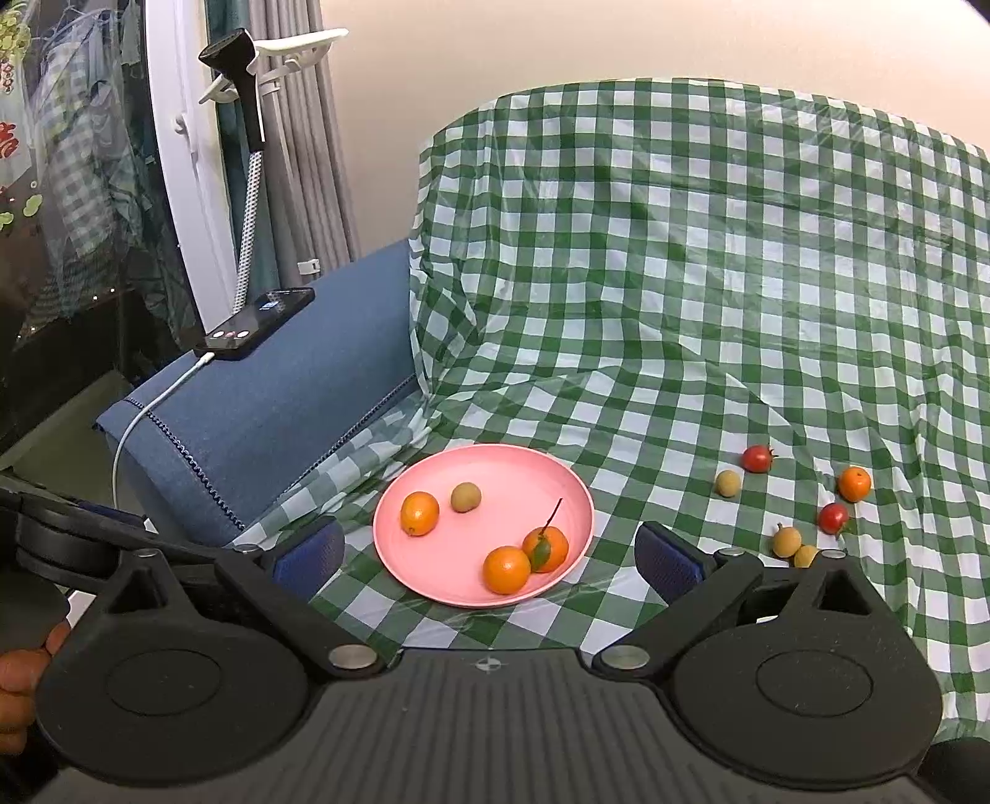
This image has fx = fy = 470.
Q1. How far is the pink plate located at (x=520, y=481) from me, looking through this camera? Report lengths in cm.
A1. I'd estimate 45.7 cm.

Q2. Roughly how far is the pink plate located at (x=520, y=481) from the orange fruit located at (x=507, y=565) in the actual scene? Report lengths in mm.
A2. roughly 124 mm

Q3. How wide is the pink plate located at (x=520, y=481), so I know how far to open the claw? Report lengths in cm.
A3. Just about 19.2 cm.

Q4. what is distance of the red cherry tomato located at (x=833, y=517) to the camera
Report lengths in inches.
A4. It's about 13.6 in away.

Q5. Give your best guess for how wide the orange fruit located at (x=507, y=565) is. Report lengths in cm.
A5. Something like 3.8 cm.

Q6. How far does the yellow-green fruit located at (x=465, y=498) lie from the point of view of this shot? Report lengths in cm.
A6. About 42.3 cm.

